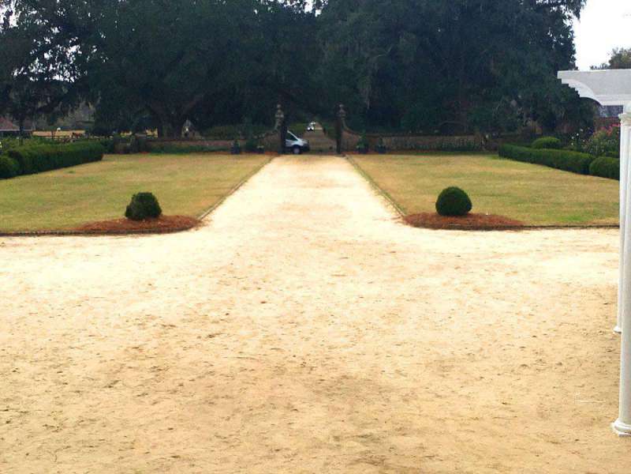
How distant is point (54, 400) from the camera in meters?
7.07

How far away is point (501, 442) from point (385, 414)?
39.0 inches

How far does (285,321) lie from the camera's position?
989 cm

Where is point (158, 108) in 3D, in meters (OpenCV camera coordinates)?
(-11.15, -9.13, 61.03)

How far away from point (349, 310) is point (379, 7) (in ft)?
152

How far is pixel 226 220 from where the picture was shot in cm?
1970

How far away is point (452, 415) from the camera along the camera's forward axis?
6668 mm

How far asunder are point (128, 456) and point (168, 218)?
13.7 m

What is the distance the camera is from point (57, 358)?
8383mm

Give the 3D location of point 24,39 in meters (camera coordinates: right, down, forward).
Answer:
(-19.28, -13.07, 56.69)

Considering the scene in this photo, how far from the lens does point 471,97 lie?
193ft

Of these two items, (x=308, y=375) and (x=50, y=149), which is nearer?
(x=308, y=375)

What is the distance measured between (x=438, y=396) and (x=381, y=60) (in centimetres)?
4893

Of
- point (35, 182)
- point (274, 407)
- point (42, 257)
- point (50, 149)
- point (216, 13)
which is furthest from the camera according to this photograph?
point (216, 13)

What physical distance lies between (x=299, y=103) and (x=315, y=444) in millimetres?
58596

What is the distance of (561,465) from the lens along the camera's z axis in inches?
223

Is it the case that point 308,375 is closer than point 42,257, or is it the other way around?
point 308,375

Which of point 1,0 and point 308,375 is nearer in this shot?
point 308,375

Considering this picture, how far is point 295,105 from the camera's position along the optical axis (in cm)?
6419

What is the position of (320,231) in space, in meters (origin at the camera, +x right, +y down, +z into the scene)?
(0.11, -0.12, 17.78)

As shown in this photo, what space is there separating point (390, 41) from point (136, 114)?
20403 mm

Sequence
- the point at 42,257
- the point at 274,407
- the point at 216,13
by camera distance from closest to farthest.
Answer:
the point at 274,407
the point at 42,257
the point at 216,13

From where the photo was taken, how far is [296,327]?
9578 mm
